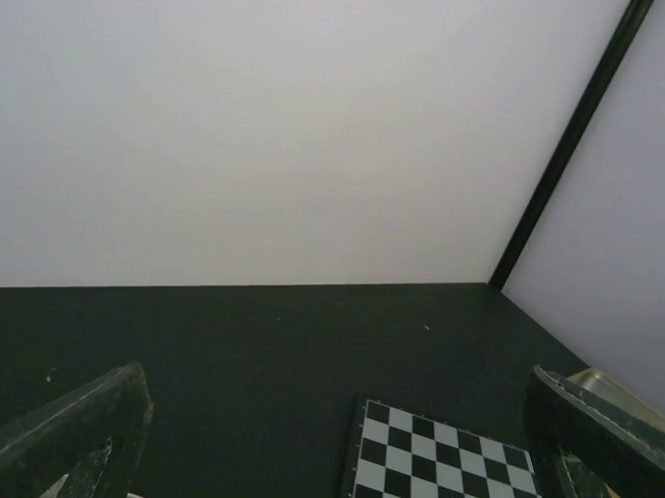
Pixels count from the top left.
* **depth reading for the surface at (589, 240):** 87 cm.
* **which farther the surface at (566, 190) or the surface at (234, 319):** The surface at (566, 190).
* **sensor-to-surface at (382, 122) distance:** 72 cm.
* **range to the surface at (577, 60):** 82 cm.
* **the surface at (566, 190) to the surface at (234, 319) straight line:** 78 cm.
